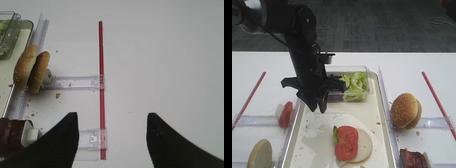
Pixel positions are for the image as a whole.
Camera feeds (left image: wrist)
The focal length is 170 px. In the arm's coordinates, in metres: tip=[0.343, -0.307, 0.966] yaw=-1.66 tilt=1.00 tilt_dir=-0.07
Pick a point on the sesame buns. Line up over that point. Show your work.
Sesame buns: pixel (30, 68)
Going straight down, the gripper lands at: (113, 161)
Gap right in the picture: about -0.129 m
Gap up in the picture: about 0.117 m
Picture right, in the arm's axes = (cos(yaw), sin(yaw)) = (cos(-1.66), sin(-1.66)) = (-0.089, -0.996)
Picture up, in the arm's axes = (-sin(yaw), cos(yaw)) = (0.996, -0.089)
Move = gap right * picture right + gap up * picture up = -0.129 * (-0.089, -0.996) + 0.117 * (0.996, -0.089) = (0.128, 0.118) m
New position = tip + move = (0.343, -0.307) + (0.128, 0.118) = (0.471, -0.189) m
Distance to move = sqrt(0.128^2 + 0.118^2) = 0.174 m
Already lined up (within 0.02 m)? 0.174 >= 0.02, so no
